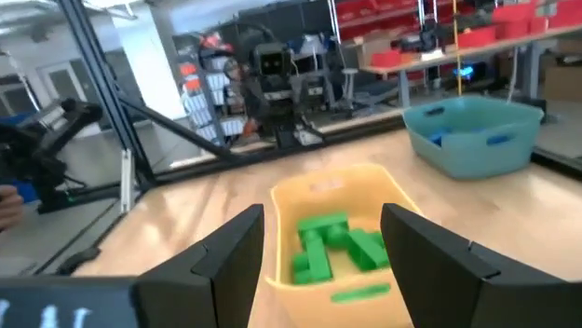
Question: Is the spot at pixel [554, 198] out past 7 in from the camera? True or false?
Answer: true

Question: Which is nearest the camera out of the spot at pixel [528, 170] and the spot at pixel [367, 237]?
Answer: the spot at pixel [367, 237]

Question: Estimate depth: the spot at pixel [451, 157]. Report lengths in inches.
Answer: 16.8 in

